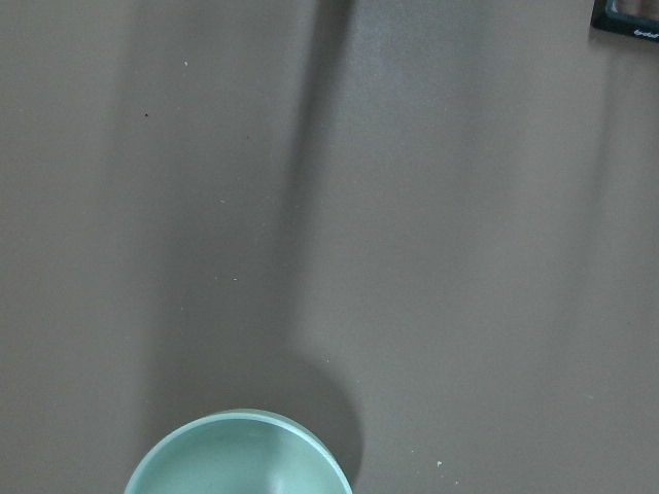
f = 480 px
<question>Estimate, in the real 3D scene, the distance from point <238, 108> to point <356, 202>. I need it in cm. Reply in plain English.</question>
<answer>The actual distance between point <238, 108> and point <356, 202> is close to 10.1 cm.</answer>
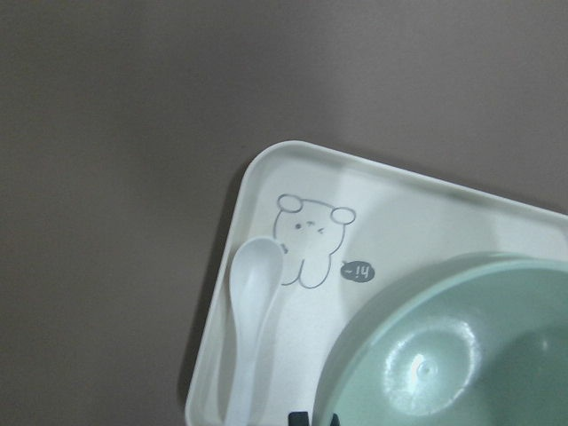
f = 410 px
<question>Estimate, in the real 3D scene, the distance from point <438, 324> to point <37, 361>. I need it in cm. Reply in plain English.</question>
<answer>The actual distance between point <438, 324> and point <37, 361> is close to 24.3 cm.</answer>
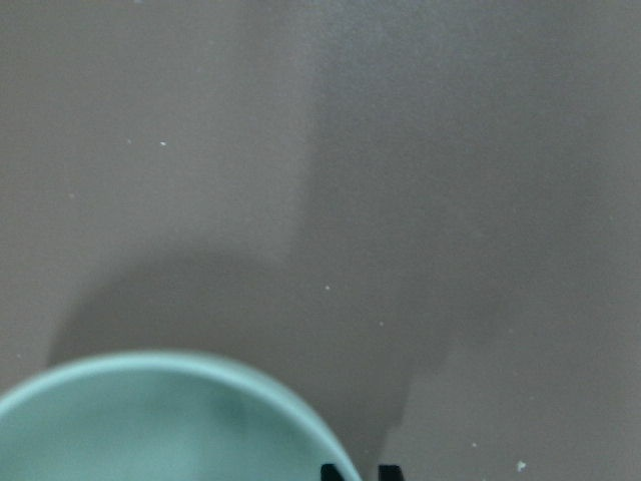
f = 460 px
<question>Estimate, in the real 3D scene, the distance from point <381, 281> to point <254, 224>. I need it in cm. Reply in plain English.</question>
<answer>The actual distance between point <381, 281> and point <254, 224> is close to 5.2 cm.</answer>
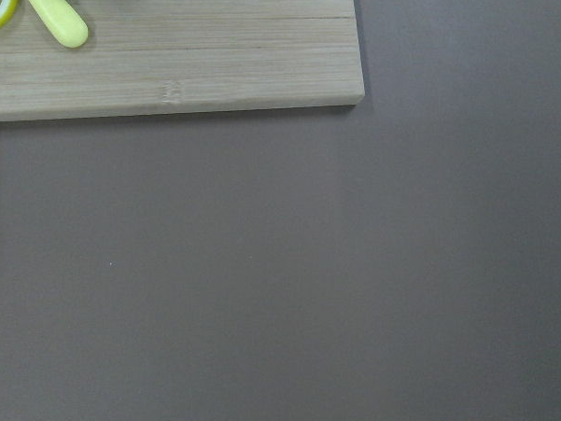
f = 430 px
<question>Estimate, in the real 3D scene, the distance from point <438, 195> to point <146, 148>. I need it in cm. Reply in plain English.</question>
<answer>The actual distance between point <438, 195> and point <146, 148> is close to 22.8 cm.</answer>
